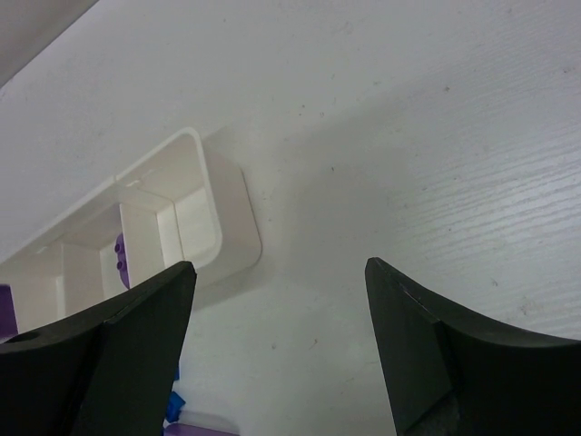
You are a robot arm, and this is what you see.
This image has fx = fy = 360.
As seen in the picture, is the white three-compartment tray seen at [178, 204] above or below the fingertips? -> above
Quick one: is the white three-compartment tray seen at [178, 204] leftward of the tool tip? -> yes
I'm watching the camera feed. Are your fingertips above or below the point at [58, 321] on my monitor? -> above
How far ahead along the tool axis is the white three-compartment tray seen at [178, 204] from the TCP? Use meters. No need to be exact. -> ~0.13 metres
